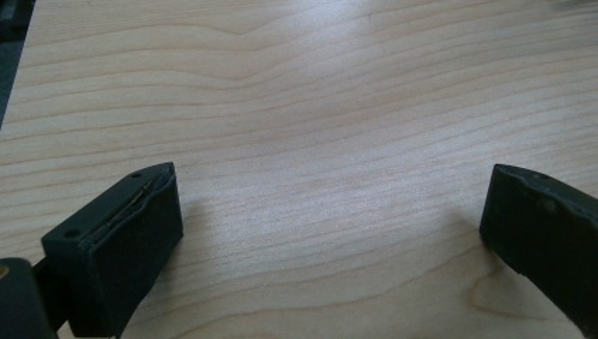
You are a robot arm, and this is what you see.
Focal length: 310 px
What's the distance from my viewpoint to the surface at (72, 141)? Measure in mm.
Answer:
112 mm
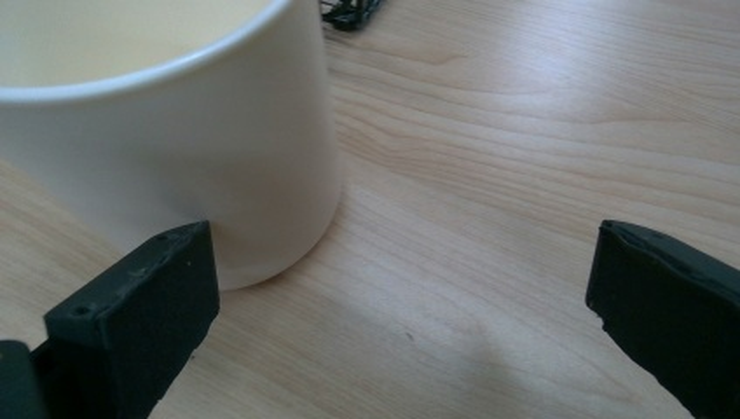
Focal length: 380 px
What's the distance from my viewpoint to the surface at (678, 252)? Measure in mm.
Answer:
68 mm
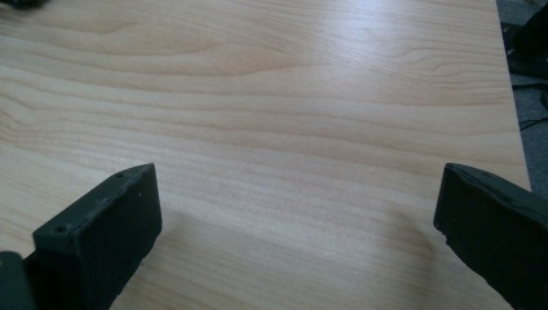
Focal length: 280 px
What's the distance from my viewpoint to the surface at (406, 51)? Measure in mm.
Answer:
148 mm
